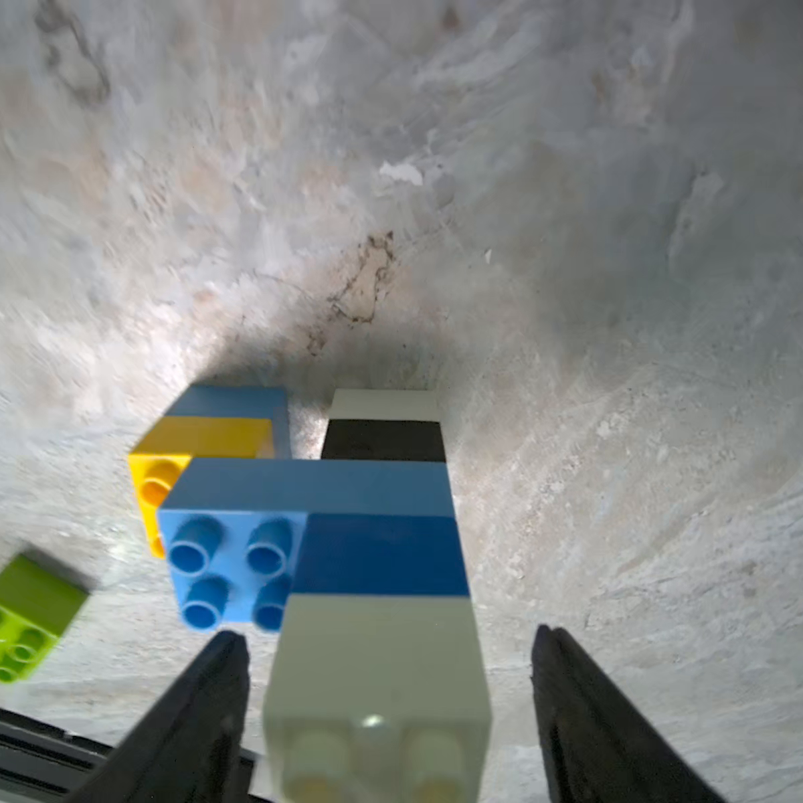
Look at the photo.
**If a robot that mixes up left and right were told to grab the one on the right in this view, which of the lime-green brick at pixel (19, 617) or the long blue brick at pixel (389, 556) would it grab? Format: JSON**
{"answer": "the lime-green brick"}

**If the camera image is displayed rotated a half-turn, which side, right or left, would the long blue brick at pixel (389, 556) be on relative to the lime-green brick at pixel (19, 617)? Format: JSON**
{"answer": "left"}

